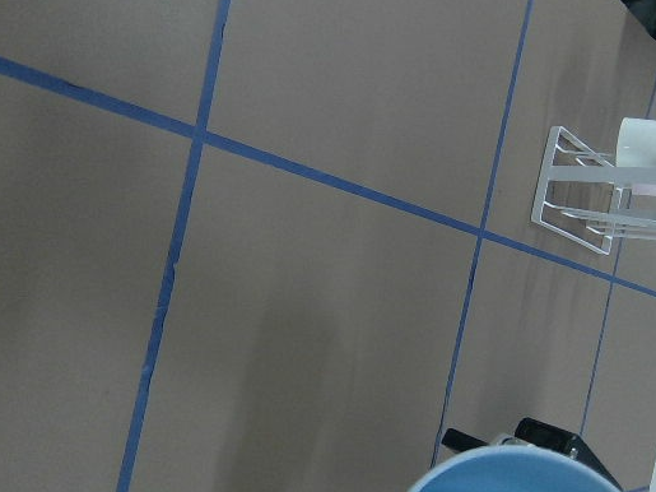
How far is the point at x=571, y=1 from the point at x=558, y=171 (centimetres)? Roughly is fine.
23 cm
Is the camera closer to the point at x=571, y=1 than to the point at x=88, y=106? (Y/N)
N
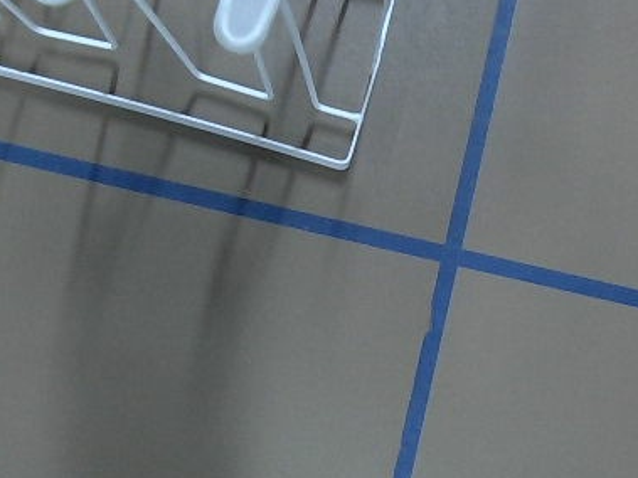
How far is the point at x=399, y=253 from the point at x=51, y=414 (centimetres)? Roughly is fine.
20 cm
